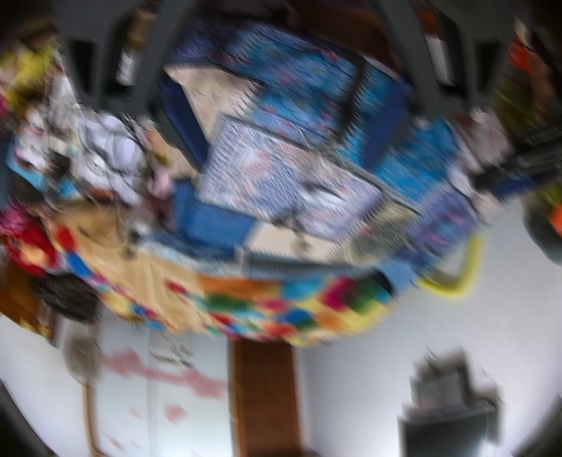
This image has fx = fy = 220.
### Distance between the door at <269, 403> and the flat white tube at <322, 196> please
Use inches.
It's about 107.7 inches.

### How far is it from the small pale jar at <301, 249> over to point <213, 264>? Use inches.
Around 8.5 inches.

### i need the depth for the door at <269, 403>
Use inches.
The camera is 76.9 inches from the door at <269, 403>.

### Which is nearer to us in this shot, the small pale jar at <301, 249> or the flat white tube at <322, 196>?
The flat white tube is closer to the camera.

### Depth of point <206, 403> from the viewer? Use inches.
Approximately 52.6 inches.

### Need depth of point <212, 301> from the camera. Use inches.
Close to 22.4 inches.

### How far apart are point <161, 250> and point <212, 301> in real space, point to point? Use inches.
8.5 inches or so.

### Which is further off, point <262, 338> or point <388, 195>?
I'd go with point <262, 338>.

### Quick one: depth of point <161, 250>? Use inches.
The camera is 17.9 inches from point <161, 250>.

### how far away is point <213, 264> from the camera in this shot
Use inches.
I'd say 19.6 inches.

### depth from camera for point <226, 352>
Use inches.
Close to 68.4 inches.

